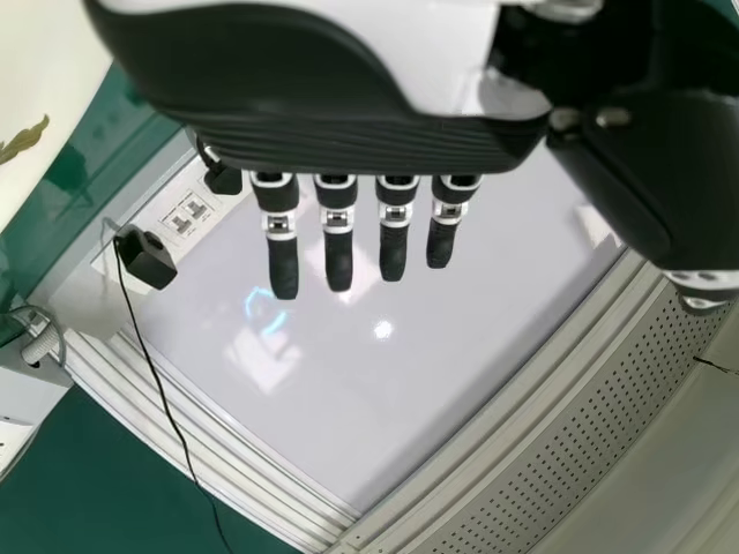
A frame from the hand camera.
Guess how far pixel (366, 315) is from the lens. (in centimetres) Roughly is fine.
62 cm
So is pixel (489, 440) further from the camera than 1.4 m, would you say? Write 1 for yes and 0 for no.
0
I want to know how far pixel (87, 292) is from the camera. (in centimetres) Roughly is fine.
45 cm
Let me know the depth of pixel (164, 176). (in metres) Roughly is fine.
0.45 m
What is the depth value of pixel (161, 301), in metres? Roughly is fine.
0.54 m
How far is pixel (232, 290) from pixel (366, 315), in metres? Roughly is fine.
0.18 m
